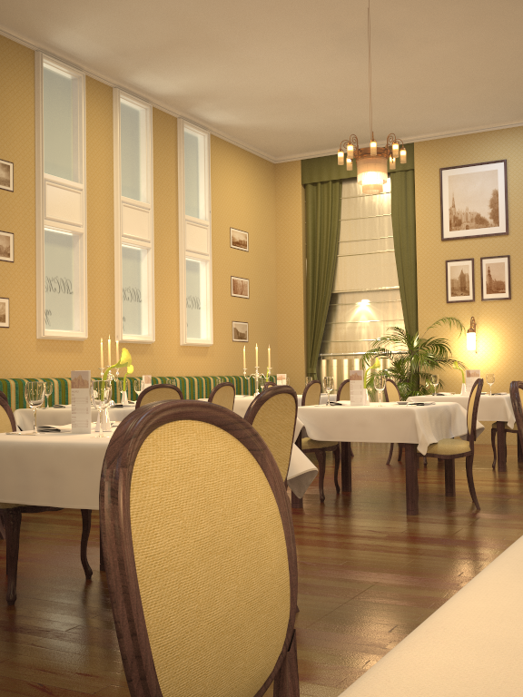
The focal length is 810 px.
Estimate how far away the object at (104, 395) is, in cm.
361.5
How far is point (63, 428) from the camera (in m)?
3.720
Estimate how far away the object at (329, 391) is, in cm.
628.7
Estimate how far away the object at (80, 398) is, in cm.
355.3
